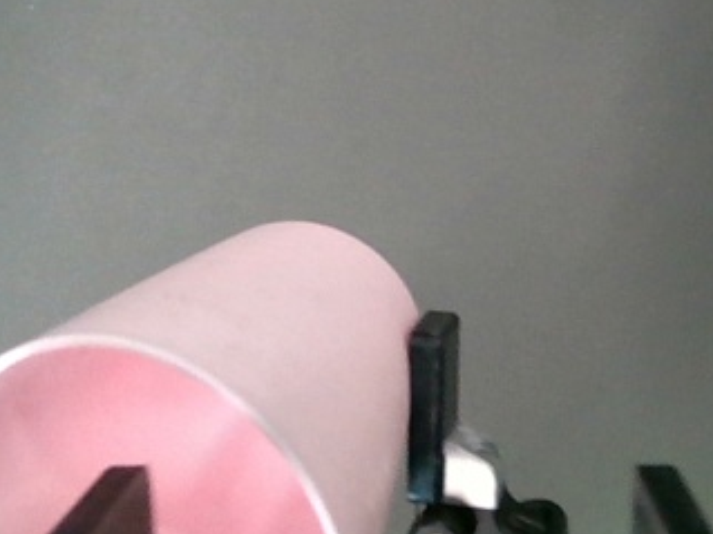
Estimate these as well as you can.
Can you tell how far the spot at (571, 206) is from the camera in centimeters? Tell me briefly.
Its depth is about 56.6 cm.

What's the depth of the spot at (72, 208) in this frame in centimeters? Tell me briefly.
Its depth is about 60.4 cm.

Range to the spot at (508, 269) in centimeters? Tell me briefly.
I'd say 59.6 cm.

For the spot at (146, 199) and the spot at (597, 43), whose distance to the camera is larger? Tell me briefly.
It's the spot at (146, 199).

